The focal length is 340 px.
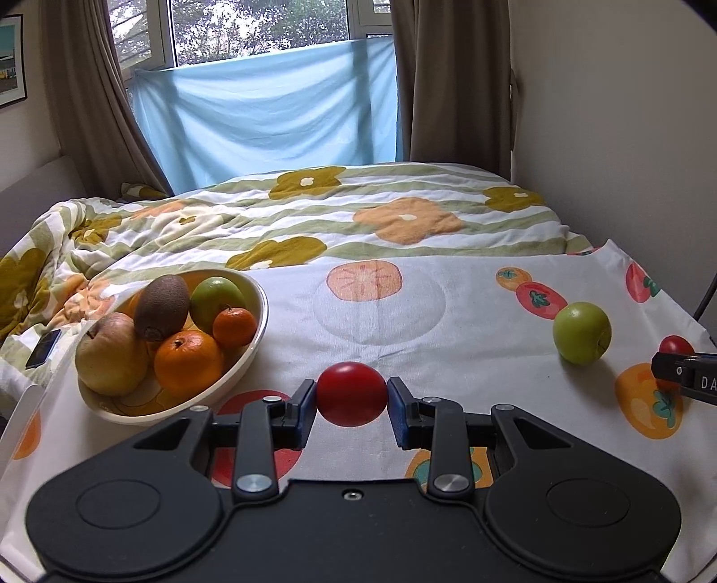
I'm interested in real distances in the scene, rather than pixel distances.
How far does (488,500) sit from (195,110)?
69.29 inches

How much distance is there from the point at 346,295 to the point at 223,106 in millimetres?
1467

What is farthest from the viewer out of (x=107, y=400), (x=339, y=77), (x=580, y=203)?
(x=339, y=77)

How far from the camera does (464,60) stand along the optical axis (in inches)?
42.12

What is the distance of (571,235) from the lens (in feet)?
2.400

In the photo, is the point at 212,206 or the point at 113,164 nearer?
the point at 212,206

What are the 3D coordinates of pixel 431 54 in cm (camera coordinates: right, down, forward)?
(32.0, -105.5, 104.3)

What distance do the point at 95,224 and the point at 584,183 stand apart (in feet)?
5.880

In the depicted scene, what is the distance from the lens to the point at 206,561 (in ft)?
0.128

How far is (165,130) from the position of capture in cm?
129.6

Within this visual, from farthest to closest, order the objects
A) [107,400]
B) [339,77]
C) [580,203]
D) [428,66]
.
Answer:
[339,77]
[428,66]
[580,203]
[107,400]

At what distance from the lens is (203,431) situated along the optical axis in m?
0.083

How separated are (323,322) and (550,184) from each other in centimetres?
119.2

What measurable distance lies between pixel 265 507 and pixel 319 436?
0.173m

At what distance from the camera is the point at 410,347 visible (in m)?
0.281

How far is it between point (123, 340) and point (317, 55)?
1.522 metres

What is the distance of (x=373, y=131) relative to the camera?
1.436 meters

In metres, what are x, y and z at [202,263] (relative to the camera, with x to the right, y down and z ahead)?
(-0.395, -0.128, 0.809)

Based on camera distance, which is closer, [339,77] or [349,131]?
[339,77]

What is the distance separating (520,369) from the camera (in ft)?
0.823

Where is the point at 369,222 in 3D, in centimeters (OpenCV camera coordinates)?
(4.2, -23.8, 86.8)

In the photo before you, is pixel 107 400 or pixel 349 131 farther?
pixel 349 131

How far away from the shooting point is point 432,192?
100.8 cm
